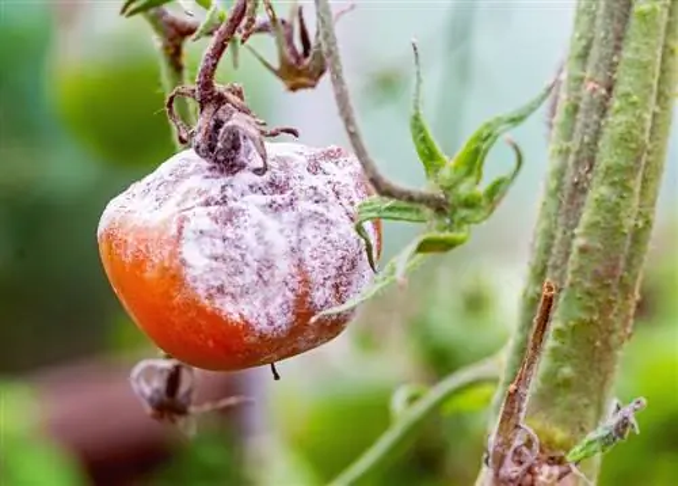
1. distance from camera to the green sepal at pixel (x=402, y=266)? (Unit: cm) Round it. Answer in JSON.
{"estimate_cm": 31}
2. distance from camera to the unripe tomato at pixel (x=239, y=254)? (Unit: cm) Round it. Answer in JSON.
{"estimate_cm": 32}
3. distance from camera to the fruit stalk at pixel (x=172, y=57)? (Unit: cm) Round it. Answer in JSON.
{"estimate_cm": 37}
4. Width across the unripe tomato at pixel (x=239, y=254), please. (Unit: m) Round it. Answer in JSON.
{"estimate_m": 0.05}
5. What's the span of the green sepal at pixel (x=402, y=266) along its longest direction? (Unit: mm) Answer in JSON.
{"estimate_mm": 32}
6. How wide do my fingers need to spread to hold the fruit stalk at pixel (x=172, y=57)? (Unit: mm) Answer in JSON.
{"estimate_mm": 5}
